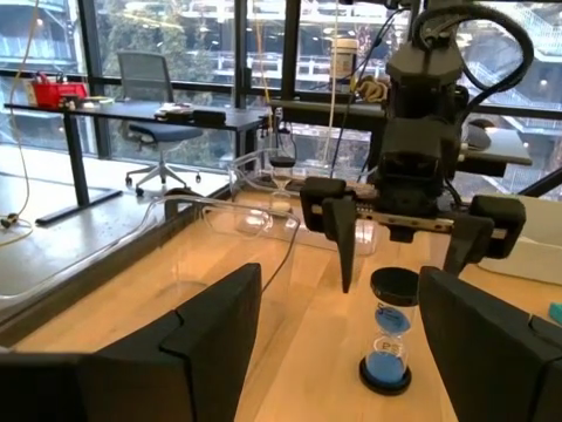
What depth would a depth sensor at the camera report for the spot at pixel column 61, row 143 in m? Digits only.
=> 4.29
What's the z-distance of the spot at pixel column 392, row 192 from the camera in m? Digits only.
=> 0.34
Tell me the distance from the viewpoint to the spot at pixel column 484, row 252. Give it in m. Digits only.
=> 0.31
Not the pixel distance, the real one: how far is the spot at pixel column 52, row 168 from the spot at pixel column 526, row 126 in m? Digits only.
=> 4.50
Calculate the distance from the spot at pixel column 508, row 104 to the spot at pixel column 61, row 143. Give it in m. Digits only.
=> 4.50
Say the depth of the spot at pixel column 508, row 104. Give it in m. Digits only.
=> 3.10
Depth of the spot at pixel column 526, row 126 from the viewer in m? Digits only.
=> 3.11
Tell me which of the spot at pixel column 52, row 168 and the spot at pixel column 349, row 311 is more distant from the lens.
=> spot at pixel column 52, row 168
